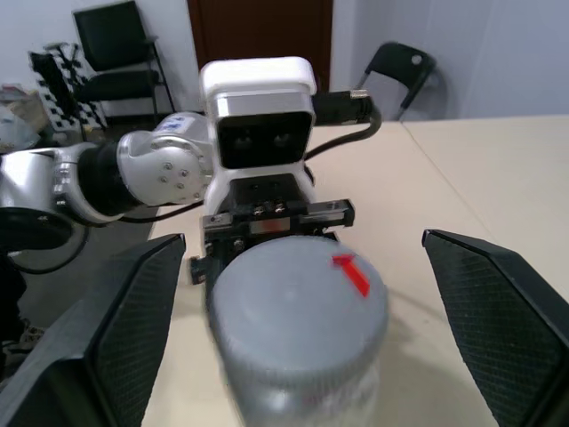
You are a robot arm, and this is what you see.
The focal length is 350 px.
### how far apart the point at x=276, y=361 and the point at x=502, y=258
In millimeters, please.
55 mm

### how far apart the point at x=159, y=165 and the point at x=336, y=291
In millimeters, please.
178 mm

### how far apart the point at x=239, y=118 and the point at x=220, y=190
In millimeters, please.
53 mm

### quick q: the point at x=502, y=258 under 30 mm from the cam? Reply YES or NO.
NO

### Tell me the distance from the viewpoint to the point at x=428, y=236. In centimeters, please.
10.0 cm

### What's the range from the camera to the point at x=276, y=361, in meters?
0.081 m

